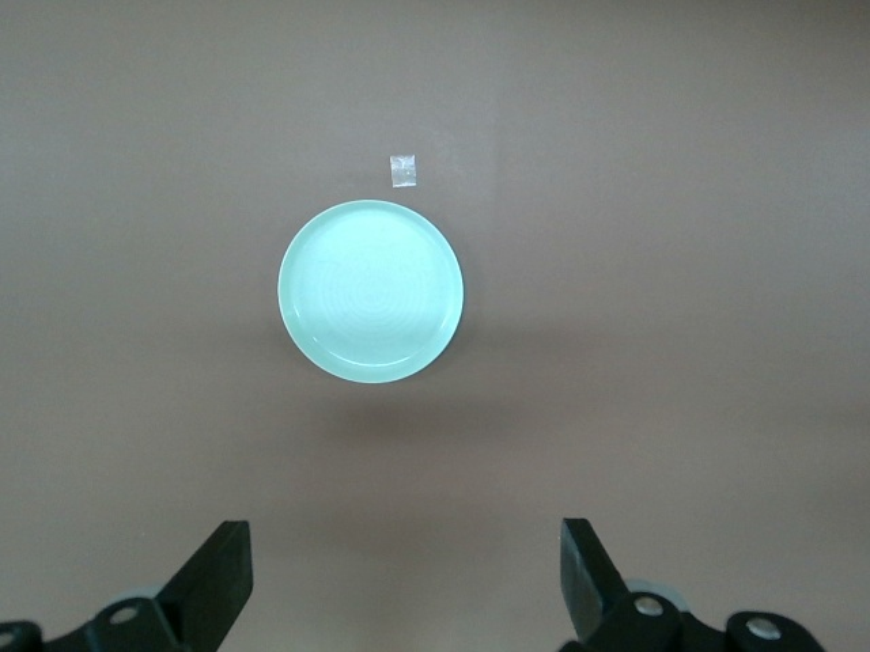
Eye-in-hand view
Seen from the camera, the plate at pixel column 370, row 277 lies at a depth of 54 centimetres.
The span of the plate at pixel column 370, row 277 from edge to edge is 19 centimetres.
